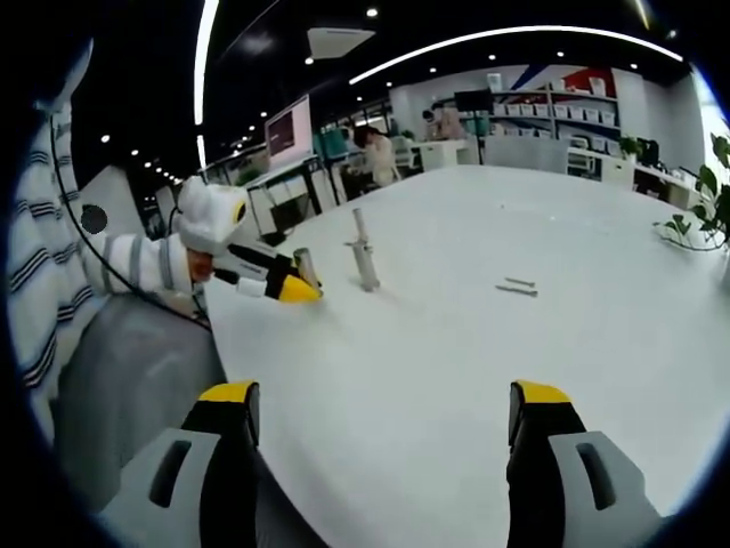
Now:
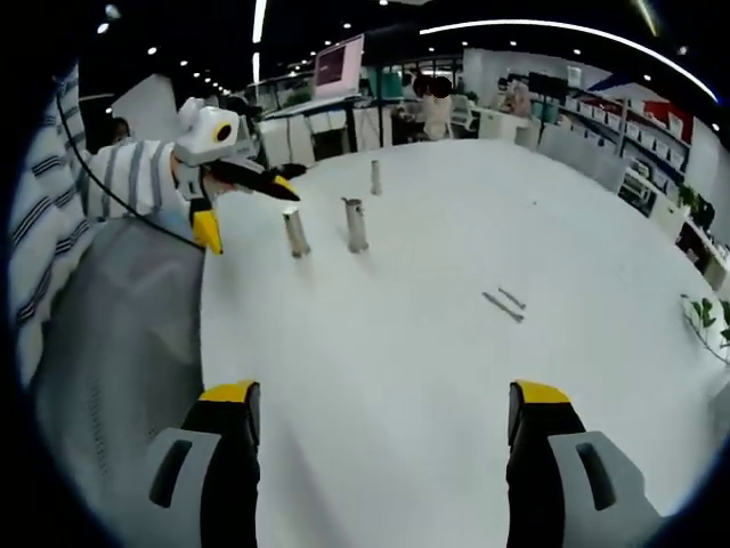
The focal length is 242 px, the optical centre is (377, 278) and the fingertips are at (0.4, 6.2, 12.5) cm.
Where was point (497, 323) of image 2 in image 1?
[518, 305]
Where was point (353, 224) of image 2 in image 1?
[362, 264]
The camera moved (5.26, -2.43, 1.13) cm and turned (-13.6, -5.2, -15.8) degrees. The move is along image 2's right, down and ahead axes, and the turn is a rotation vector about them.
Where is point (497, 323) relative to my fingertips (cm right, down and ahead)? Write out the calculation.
Match in image 1: (518, 305)
Lens distortion: too large to triangulate
Depth by eye ≈ 21.1 cm
Right of the camera ≈ 11.7 cm
Down from the camera ≈ 4.4 cm
From the fingertips = (right, down, depth) − fingertips = (11.7, 4.4, 21.1) − (0.4, 6.2, 12.5) = (11.3, -1.8, 8.6) cm
Is that point where the fingertips would close? no
